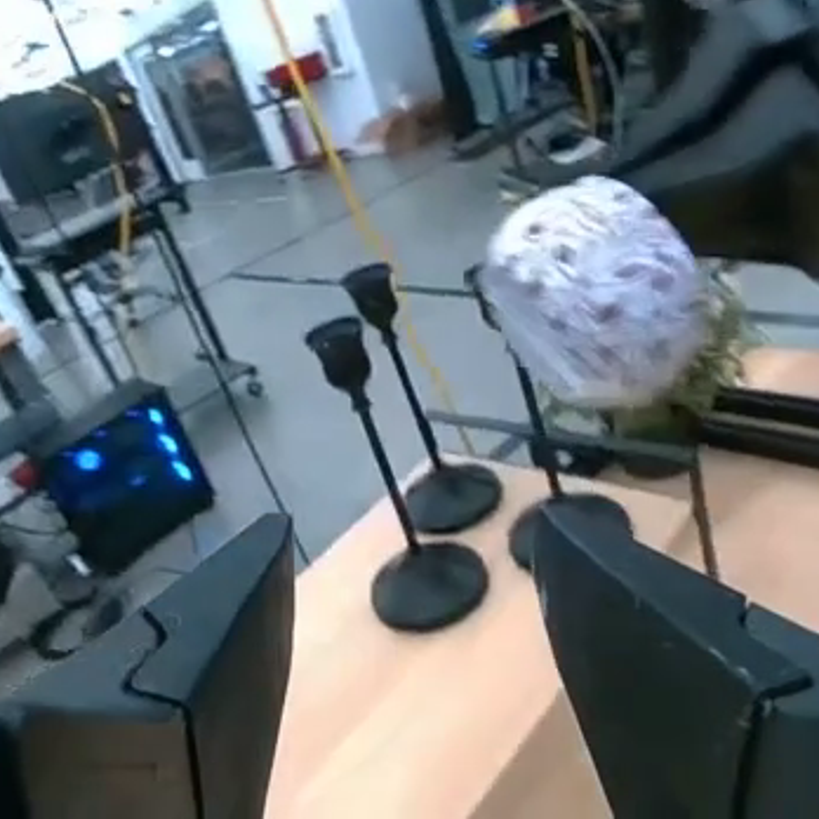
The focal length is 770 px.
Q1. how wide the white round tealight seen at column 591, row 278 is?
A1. 5.2 cm

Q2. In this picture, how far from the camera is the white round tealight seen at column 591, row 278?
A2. 19.0 cm

